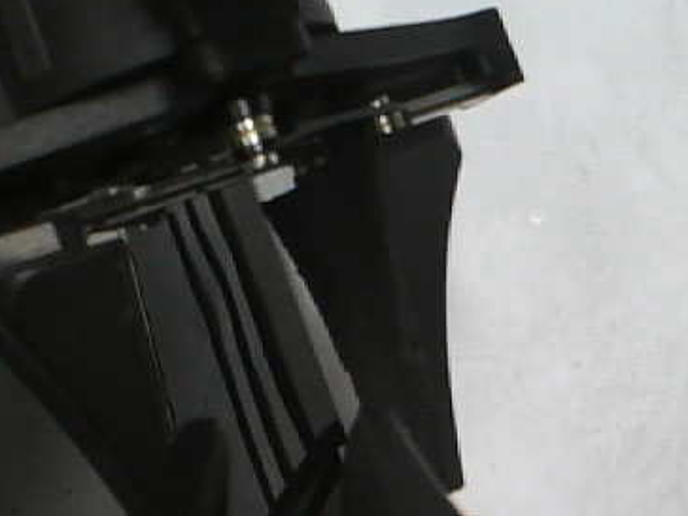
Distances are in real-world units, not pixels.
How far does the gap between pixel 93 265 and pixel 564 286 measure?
0.197 metres

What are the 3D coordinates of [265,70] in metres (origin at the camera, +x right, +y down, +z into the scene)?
(-0.013, -0.030, 0.146)

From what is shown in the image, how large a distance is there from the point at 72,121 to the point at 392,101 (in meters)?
0.071

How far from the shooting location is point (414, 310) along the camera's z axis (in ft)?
0.592

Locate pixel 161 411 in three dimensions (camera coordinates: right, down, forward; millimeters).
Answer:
(-32, 27, 161)

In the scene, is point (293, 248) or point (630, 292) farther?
point (630, 292)

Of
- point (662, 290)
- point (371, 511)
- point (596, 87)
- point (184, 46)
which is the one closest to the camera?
point (371, 511)

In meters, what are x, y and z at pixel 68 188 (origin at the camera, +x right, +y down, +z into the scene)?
(-0.046, -0.012, 0.153)

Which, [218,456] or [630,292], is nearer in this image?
[218,456]

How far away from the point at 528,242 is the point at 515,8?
0.096 meters

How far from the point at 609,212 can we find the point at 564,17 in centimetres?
8.0

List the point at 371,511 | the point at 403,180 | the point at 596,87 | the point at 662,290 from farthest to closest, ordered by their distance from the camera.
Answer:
the point at 596,87 → the point at 662,290 → the point at 403,180 → the point at 371,511

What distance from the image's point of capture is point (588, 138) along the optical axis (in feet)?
1.059

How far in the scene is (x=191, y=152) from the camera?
0.161 meters

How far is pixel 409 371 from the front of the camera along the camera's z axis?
183 mm

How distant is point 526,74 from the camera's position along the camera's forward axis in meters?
0.344

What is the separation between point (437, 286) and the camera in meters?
0.183

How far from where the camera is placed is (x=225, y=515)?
0.315 feet

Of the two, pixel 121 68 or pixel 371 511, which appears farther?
pixel 121 68

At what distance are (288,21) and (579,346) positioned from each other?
190 mm

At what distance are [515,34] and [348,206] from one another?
7.60 inches

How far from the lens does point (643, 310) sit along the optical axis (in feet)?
0.972

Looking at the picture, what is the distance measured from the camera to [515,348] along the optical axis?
12.33 inches
